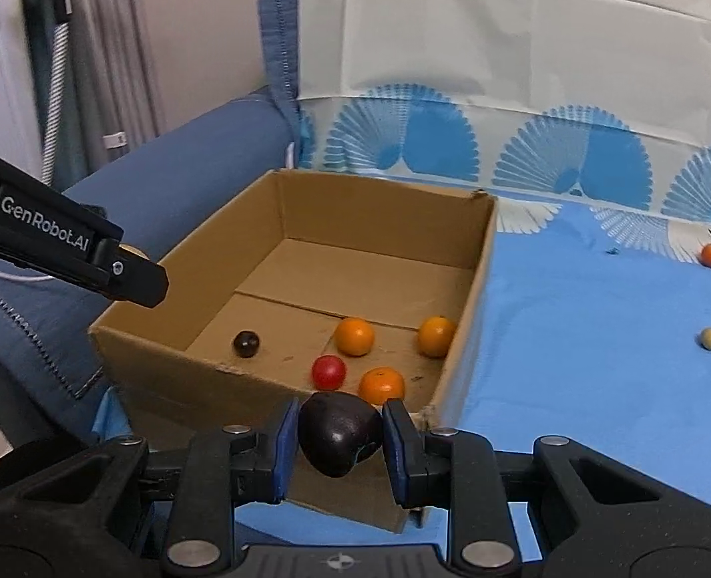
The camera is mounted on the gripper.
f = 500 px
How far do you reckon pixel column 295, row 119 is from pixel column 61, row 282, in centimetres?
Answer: 54.3 cm.
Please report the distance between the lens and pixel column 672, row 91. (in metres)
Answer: 0.641 m.
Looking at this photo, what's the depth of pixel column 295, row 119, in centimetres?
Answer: 83.7 cm.
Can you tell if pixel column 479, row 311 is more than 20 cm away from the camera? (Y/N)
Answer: Y.
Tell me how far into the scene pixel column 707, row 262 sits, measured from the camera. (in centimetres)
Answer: 59.7 cm.
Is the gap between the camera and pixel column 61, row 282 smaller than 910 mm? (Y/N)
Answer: Y.
